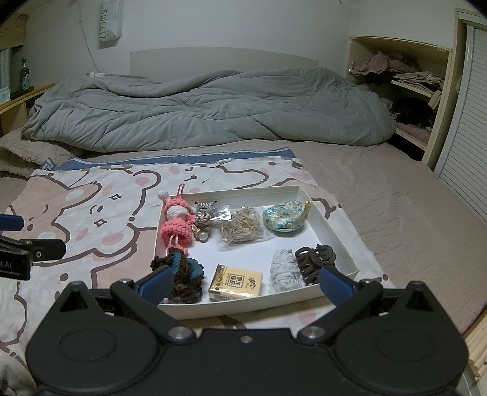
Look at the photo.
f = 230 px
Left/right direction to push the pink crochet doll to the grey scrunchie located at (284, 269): right.
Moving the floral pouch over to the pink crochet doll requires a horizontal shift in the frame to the left.
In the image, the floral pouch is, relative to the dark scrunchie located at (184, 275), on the right.
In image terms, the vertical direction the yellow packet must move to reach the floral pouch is up.
